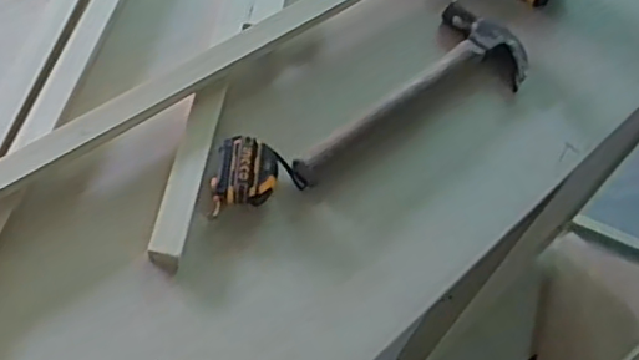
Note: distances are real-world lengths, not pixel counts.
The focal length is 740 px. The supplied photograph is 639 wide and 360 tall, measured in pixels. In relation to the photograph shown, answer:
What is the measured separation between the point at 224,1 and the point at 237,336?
1.322ft

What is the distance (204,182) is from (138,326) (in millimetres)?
158

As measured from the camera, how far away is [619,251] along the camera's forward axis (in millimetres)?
1907

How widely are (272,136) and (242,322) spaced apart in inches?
7.97

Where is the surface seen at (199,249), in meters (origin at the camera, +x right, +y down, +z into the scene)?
(-0.113, 0.065, 0.688)

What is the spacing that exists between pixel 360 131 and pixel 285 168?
0.089 metres

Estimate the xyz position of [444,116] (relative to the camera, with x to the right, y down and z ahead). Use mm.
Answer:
(130, -69, 837)

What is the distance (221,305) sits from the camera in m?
0.671

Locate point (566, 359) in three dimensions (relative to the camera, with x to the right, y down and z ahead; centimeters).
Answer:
(51.8, 38.6, 173.9)

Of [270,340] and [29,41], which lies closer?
[270,340]

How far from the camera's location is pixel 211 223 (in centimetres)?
70.3

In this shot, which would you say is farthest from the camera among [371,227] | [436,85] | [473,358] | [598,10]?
[473,358]

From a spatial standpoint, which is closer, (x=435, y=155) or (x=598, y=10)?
(x=435, y=155)

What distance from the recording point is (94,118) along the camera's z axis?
0.744 metres

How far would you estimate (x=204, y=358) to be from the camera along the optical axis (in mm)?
647

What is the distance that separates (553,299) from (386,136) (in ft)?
3.673

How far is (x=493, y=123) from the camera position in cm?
85.5

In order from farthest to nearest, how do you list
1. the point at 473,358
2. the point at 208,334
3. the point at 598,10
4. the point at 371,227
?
1. the point at 473,358
2. the point at 598,10
3. the point at 371,227
4. the point at 208,334

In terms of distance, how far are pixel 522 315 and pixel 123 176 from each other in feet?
3.958

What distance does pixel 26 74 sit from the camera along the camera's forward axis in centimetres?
75.8

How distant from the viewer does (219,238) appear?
69.9 centimetres

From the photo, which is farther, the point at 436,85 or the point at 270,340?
the point at 436,85

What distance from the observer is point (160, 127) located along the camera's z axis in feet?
2.450
